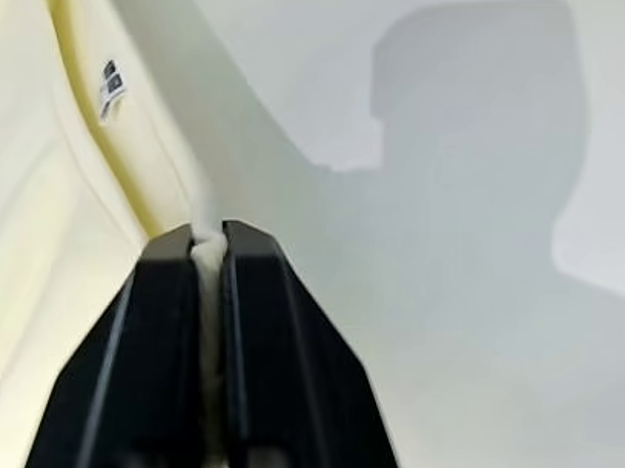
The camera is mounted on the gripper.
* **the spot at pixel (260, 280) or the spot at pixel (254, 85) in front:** spot at pixel (260, 280)
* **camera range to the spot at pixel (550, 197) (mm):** 114
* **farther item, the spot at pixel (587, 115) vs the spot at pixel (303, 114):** spot at pixel (303, 114)
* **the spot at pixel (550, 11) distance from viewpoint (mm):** 120
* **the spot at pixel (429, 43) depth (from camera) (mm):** 131
